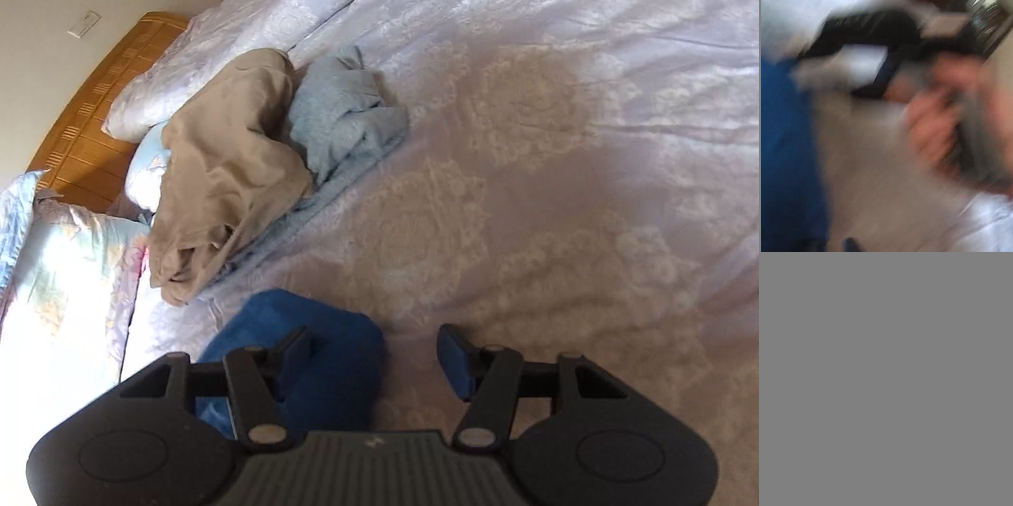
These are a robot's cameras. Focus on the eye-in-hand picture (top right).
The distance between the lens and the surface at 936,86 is nineteen centimetres.
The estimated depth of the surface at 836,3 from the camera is seventy-three centimetres.
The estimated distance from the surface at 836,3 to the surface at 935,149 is sixty-eight centimetres.
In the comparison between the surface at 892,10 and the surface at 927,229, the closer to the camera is the surface at 892,10.
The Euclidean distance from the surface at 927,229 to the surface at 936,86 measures thirteen centimetres.
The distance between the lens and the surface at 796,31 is forty-four centimetres.
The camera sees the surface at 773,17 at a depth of thirty-five centimetres.
